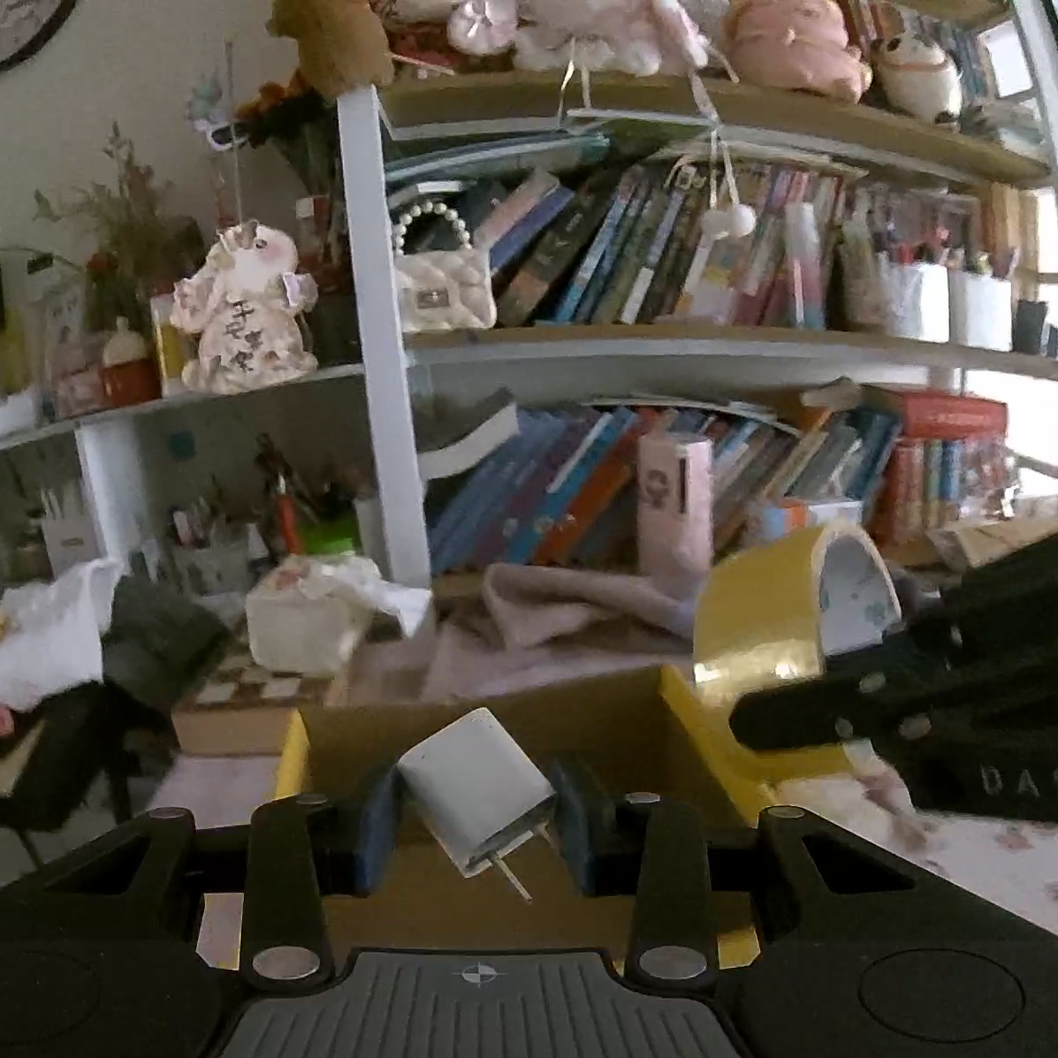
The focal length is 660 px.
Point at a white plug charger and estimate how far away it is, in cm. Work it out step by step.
Location: (476, 791)
Edges: (442, 845), (541, 771)
Size in pixels = sqrt((541 - 442)^2 + (845 - 771)^2) = 124 px
Physical size ≈ 2.6 cm
Depth = focal length * physical size / size in pixels = 660 * 2.6 / 124 = 13.8 cm
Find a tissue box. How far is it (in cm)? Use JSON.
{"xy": [303, 619], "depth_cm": 55.6}
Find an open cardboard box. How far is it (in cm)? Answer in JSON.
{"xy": [551, 717], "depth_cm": 40.3}
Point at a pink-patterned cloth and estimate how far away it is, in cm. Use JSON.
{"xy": [1010, 866], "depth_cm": 31.9}
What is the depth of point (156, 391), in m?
0.699
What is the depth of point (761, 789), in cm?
28.7
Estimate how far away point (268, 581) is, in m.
0.572
